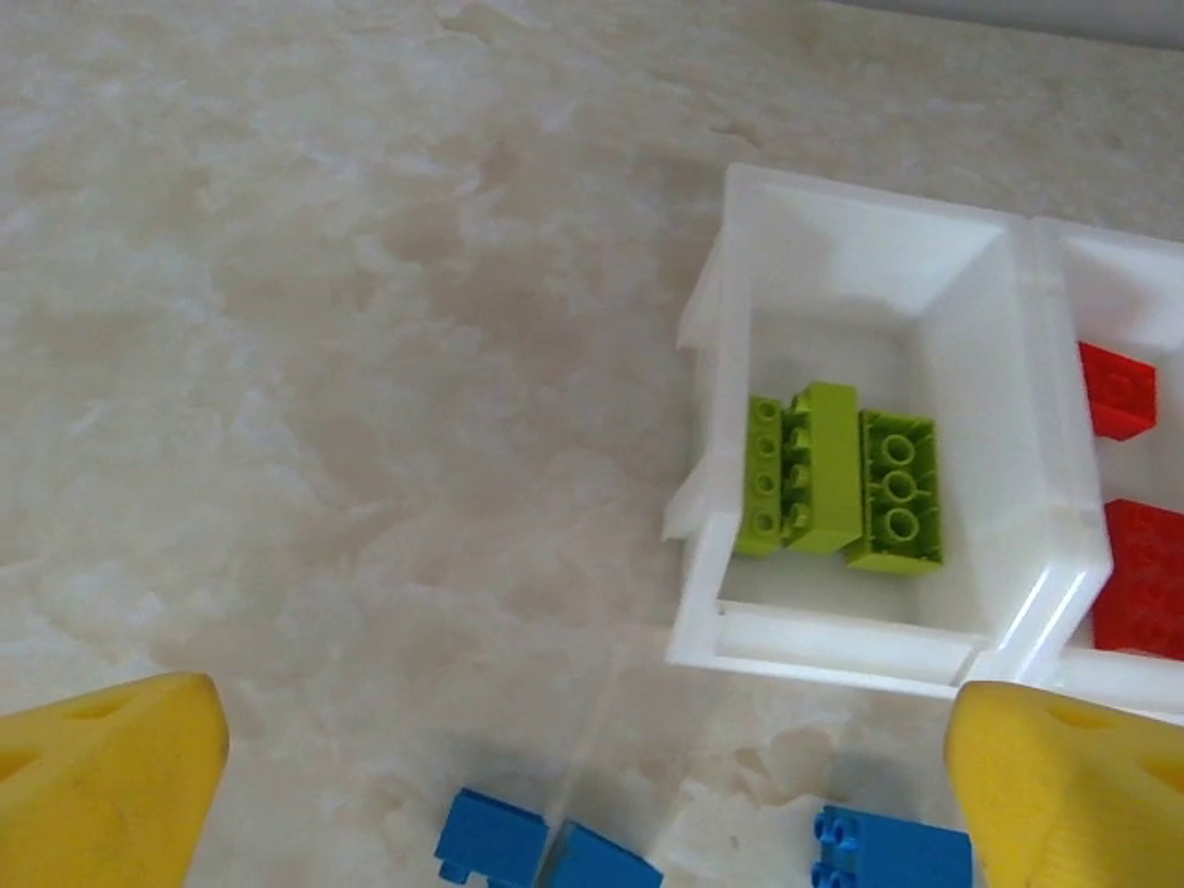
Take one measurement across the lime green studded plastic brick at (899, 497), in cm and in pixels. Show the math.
True span ≈ 6.7 cm
Edges: (890, 572), (909, 416)
Span in pixels = √((909 − 890)² + (572 − 416)²) = 157 px
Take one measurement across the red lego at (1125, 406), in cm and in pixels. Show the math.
True span ≈ 3.8 cm
Edges: (1116, 353), (1130, 435)
Span in pixels = √((1130 − 1116)² + (435 − 353)²) = 83 px
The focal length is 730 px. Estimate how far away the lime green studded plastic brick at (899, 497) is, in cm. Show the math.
Distance from the camera = focal length × true span / span in pixels = 730 × 6.7 / 157 = 31.2 cm
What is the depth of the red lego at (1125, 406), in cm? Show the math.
Distance from the camera = focal length × true span / span in pixels = 730 × 3.8 / 83 = 33.4 cm
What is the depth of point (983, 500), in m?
0.268
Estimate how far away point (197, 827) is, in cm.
9.0
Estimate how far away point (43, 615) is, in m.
0.263
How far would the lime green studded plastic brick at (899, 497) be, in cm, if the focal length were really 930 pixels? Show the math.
Distance from the camera = focal length × true span / span in pixels = 930 × 6.7 / 157 = 39.7 cm
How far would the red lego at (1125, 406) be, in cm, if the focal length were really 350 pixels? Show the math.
Distance from the camera = focal length × true span / span in pixels = 350 × 3.8 / 83 = 16.0 cm
